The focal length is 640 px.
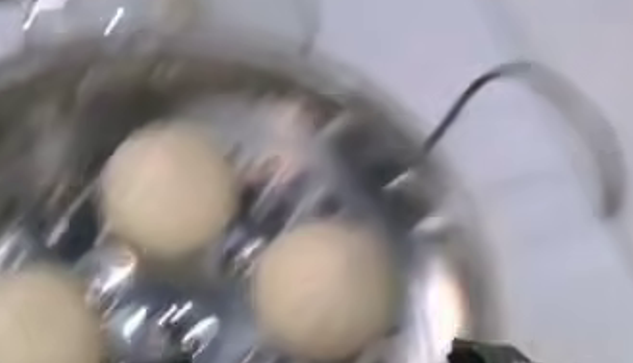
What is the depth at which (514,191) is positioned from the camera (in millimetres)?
579

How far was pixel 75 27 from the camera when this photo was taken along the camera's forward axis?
60.0 centimetres

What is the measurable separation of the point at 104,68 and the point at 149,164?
7.0 cm

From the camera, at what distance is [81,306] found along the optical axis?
29.6 cm

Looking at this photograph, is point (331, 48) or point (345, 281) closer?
point (345, 281)

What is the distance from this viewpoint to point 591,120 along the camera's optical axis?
589 millimetres

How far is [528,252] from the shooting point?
55.3 cm

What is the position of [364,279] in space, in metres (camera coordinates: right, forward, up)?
(0.023, 0.307, -0.048)

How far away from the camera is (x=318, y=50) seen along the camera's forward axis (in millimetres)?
629

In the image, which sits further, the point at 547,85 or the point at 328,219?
the point at 547,85

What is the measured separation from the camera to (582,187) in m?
0.592

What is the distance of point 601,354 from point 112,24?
52.5cm

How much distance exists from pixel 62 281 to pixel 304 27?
0.405 metres

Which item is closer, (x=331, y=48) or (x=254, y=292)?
(x=254, y=292)

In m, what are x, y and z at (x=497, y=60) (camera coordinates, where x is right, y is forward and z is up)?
(0.183, 0.658, 0.122)

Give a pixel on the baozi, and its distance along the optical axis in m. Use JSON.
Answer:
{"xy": [324, 289], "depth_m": 0.301}

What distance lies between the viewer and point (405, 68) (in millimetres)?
634

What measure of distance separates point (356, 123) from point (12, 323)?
0.197 metres
